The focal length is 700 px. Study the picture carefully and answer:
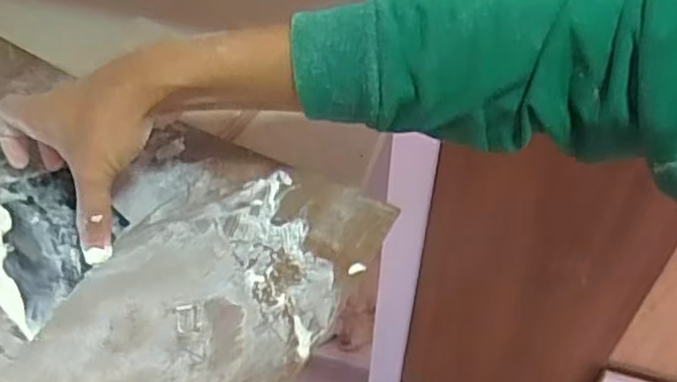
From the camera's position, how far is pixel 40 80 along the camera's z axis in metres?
0.571

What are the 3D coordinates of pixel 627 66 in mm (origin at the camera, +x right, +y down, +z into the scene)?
(144, -62, 357)

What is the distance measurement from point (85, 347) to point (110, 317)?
0.082ft

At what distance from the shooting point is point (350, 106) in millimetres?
413

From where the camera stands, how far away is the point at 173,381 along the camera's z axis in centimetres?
41.1

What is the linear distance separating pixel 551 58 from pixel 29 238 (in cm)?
35.3

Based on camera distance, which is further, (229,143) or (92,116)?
(229,143)

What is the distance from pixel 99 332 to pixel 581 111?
0.312 metres

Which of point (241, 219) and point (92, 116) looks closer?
point (92, 116)

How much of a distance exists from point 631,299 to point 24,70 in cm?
119.4

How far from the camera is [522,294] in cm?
147.4

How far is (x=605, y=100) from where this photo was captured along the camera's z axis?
1.214 ft

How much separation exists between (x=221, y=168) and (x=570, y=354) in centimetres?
123.4

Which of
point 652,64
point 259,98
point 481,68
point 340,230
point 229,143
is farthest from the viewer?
point 229,143

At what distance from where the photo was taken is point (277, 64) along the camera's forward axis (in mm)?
414

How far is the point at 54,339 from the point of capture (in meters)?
0.422

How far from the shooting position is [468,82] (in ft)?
1.277

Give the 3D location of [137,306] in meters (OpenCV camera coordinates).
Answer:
(-0.129, 0.074, 0.441)

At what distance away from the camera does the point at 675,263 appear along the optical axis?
4.188ft

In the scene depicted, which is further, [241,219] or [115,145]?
[241,219]

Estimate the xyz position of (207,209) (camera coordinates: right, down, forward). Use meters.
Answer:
(-0.094, 0.013, 0.496)

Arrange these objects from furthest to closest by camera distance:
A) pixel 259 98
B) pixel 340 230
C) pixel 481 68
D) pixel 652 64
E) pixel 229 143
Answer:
pixel 229 143, pixel 340 230, pixel 259 98, pixel 481 68, pixel 652 64

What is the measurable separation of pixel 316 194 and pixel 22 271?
206mm
